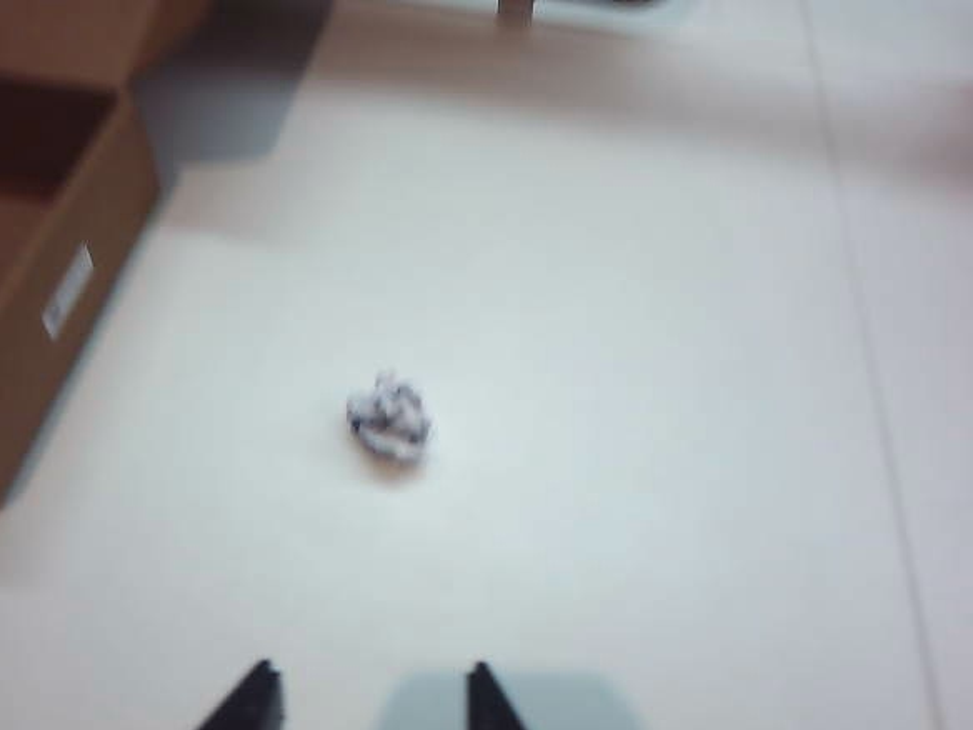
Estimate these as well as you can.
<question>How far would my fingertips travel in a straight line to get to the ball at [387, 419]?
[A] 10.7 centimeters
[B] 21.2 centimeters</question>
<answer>B</answer>
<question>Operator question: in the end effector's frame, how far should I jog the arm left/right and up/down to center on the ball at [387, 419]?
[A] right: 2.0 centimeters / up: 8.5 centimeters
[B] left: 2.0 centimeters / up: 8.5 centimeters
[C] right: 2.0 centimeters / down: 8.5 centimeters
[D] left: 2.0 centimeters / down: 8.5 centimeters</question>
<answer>D</answer>
